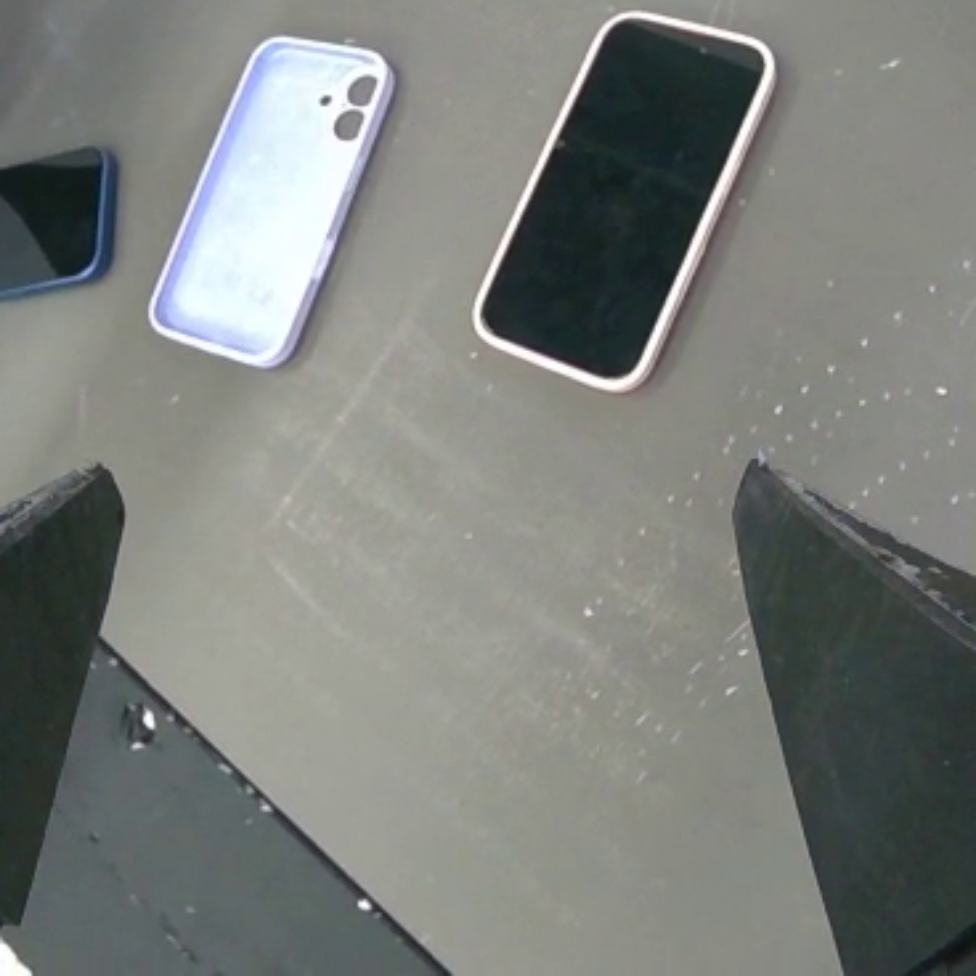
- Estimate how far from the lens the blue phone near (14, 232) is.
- 52.1 cm
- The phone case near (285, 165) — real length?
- 15.3 cm
